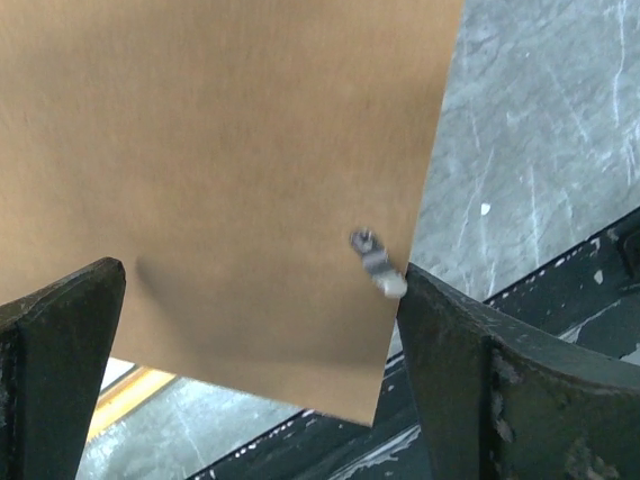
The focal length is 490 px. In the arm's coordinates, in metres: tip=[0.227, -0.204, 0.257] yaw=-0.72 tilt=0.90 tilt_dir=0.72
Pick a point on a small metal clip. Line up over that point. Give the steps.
Small metal clip: at (387, 278)
Where the gripper would land: (255, 269)
Gap right in the picture ~ 0.034 m
Gap up in the picture ~ 0.001 m
Picture right, in the arm's axes = (cos(yaw), sin(yaw)) = (cos(-0.72), sin(-0.72)) = (0.752, -0.659)
Picture up, in the arm's axes = (-sin(yaw), cos(yaw)) = (0.659, 0.752)
Move = gap right * picture right + gap up * picture up = 0.034 * (0.752, -0.659) + 0.001 * (0.659, 0.752) = (0.026, -0.022) m
New position = tip + move = (0.227, -0.204) + (0.026, -0.022) = (0.253, -0.226) m
Length of the move = sqrt(0.026**2 + (-0.022)**2) = 0.034 m
Lined up already (within 0.02 m)? 0.034 >= 0.02, so no
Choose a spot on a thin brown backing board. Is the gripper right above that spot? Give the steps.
Thin brown backing board: at (152, 102)
Where the gripper would land: (255, 269)
Gap right in the picture ~ -0.032 m
Gap up in the picture ~ 0.048 m
Picture right, in the arm's axes = (cos(yaw), sin(yaw)) = (cos(-0.72), sin(-0.72)) = (0.752, -0.659)
Picture up, in the arm's axes = (-sin(yaw), cos(yaw)) = (0.659, 0.752)
Move = gap right * picture right + gap up * picture up = -0.032 * (0.752, -0.659) + 0.048 * (0.659, 0.752) = (0.008, 0.057) m
New position = tip + move = (0.227, -0.204) + (0.008, 0.057) = (0.235, -0.147) m
Length of the move = sqrt(0.008**2 + 0.057**2) = 0.058 m
Lined up (within 0.02 m)? 0.058 >= 0.02, so no
